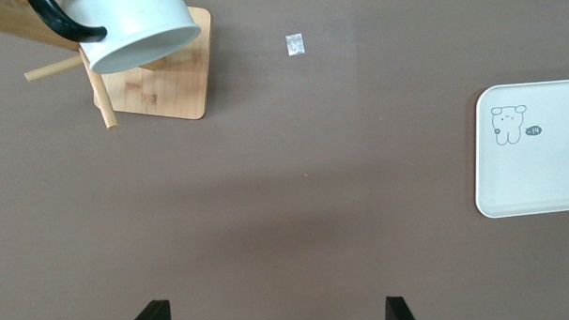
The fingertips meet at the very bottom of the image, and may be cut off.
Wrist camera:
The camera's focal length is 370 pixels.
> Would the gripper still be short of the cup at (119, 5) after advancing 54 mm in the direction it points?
Yes
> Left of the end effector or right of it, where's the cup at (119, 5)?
left
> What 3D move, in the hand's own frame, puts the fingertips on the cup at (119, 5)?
Left: 122 mm; up: 171 mm; forward: 110 mm
